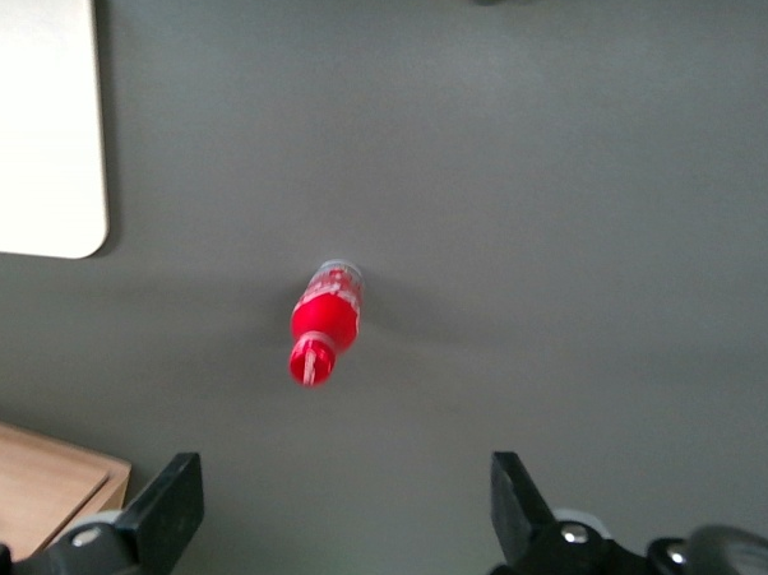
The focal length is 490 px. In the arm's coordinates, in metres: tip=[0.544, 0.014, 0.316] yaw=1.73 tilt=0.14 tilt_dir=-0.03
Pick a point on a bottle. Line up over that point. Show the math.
Bottle: pixel (324, 323)
Spot straight below the gripper: (371, 260)
Error right in the image ≈ -0.026 m
Error up in the image ≈ -0.012 m
Image right, in the arm's axes = (cos(yaw), sin(yaw)) = (cos(1.73), sin(1.73)) = (-0.159, 0.987)
Image up, in the arm's axes = (-sin(yaw), cos(yaw)) = (-0.987, -0.159)
Move = error right * image right + error up * image up = -0.026 * (-0.159, 0.987) + (-0.012) * (-0.987, -0.159) = (0.016, -0.024) m
New position = tip + move = (0.544, 0.014) + (0.016, -0.024) = (0.560, -0.010) m
Length of the move = sqrt(0.016^2 + (-0.024)^2) = 0.029 m
Lined up before moving (within 0.02 m)? 0.029 >= 0.02, so no
